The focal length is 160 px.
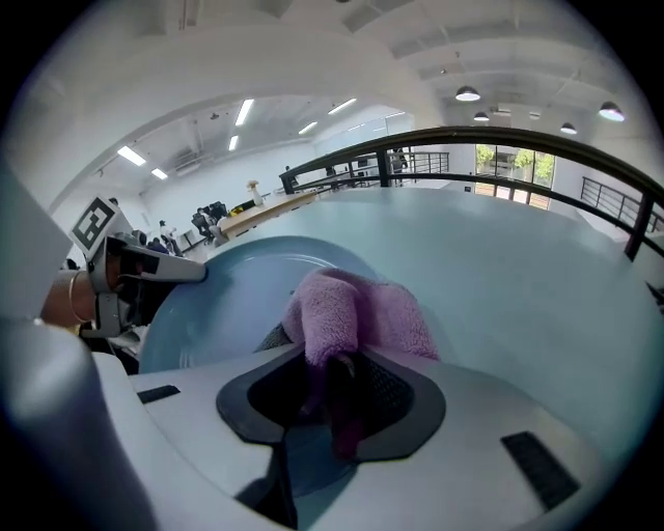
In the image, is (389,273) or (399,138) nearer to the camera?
(389,273)

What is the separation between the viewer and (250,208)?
1.53m

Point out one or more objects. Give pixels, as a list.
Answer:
- plate (224, 290)
- cloth (347, 310)

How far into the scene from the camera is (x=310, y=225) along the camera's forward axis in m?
0.45

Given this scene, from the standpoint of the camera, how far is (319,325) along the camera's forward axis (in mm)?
87

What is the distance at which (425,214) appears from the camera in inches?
13.73

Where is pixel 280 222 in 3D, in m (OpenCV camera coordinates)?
(-0.193, -0.167, 0.563)

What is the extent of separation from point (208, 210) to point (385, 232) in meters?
6.00

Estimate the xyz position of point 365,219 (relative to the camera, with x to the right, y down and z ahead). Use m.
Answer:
(0.090, -0.125, 0.401)

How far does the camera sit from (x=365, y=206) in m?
0.49

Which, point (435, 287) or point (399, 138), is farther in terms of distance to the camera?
point (399, 138)

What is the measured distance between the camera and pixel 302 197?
3.899 ft

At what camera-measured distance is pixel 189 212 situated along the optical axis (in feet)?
13.61

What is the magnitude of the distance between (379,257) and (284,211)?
1.08 metres

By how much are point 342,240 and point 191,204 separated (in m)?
6.51

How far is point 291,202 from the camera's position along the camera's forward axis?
1151 mm

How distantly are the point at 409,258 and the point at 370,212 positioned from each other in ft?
0.84

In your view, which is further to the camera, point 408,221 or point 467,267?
point 408,221
